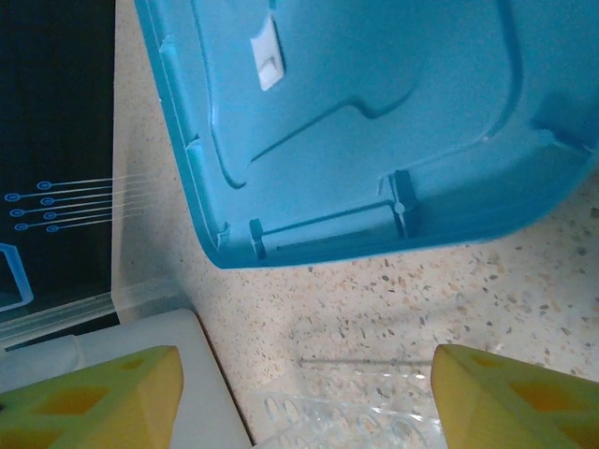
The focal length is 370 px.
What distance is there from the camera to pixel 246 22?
0.181 meters

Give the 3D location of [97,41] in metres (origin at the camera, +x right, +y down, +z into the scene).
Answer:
(-0.216, -0.198, 0.385)

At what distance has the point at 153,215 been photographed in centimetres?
41.1

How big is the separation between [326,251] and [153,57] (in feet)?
0.668

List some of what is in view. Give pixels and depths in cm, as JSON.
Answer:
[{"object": "flat blue plastic lid", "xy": [374, 123], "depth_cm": 13.3}, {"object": "rack", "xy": [337, 412], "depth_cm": 20.3}]

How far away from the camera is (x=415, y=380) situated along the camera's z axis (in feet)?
0.497

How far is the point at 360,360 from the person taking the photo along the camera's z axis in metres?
0.177

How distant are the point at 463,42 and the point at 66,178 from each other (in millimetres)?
563

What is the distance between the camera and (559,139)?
0.296 ft

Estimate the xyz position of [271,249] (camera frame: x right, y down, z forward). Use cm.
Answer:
(-1.6, 1.2, 20.8)

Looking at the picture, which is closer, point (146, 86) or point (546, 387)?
point (546, 387)

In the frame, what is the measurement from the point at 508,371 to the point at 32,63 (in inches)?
18.93

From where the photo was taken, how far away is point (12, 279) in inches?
25.65

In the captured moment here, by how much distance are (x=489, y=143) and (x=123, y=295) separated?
0.728 meters

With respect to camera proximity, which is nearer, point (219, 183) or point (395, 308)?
point (395, 308)

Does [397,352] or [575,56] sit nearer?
[575,56]

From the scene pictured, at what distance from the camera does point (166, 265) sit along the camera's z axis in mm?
413

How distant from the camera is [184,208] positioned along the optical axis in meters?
0.323
